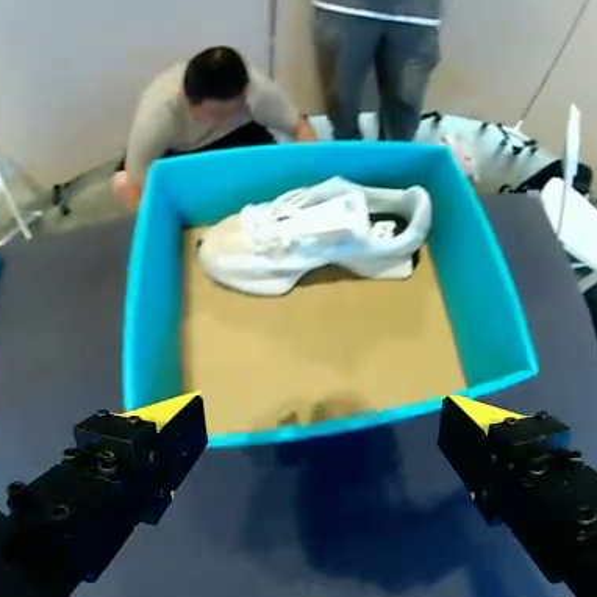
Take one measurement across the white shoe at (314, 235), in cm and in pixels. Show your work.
True span ≈ 27.3 cm
Edge pixels: (200, 250), (430, 220)
Span in pixels = √((430 - 200)² + (250 - 220)²) = 232 px
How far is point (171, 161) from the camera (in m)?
0.33
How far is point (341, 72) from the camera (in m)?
0.97
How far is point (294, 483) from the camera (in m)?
0.32
